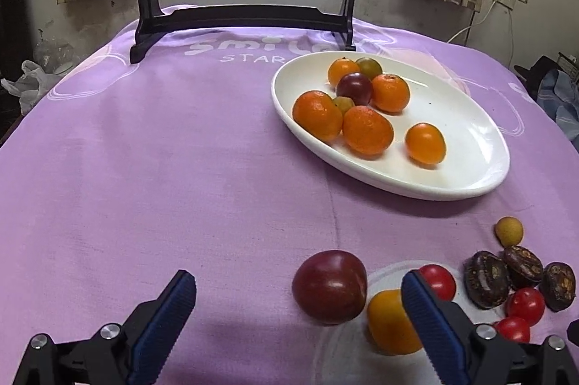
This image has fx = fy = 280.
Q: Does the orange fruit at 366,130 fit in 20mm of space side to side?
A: No
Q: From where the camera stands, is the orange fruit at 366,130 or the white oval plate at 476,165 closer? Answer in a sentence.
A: The orange fruit is the nearer one.
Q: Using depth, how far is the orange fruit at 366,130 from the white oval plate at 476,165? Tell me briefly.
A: Straight line: 134mm.
